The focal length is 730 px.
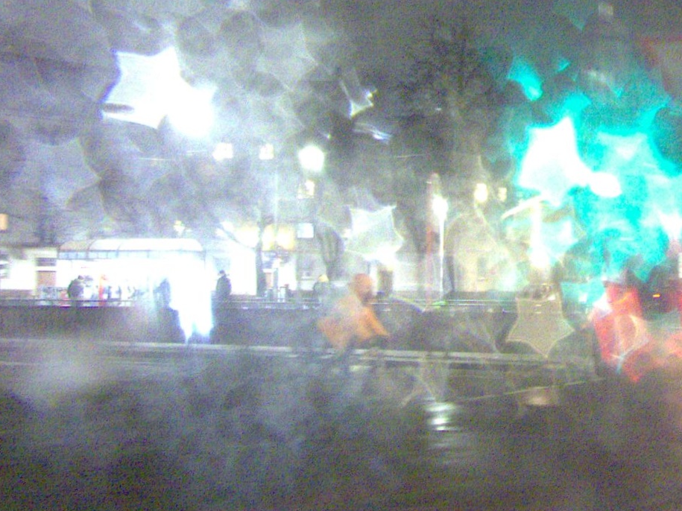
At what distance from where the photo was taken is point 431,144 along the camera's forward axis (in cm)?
4052

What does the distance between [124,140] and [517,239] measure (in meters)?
31.6

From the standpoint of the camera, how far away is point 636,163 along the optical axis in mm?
6159

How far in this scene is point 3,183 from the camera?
57820 mm

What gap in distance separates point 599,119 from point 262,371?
3.61 metres

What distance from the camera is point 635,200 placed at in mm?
6217

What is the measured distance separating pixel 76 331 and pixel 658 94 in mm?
14664

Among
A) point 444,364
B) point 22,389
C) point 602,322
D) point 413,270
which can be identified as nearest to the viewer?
point 22,389

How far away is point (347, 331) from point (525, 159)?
86.7 ft

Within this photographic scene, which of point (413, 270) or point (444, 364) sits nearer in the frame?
point (444, 364)

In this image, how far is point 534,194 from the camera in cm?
3301

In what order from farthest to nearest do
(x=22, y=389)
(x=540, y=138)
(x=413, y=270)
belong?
1. (x=413, y=270)
2. (x=540, y=138)
3. (x=22, y=389)

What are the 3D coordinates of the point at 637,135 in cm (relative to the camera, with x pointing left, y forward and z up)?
(-263, 619, 104)

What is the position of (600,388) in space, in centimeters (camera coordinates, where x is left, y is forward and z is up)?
(-231, 623, -114)

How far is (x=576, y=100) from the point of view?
6.42m

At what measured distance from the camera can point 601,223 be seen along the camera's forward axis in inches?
251

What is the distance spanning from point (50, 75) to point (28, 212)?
10.8 metres

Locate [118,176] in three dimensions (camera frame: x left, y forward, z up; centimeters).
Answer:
(1627, 6014, 574)

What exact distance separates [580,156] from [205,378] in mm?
3794

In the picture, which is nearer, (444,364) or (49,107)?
(444,364)

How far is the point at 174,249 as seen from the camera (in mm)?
26946

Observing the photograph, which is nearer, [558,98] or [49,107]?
[558,98]

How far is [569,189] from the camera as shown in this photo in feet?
21.2
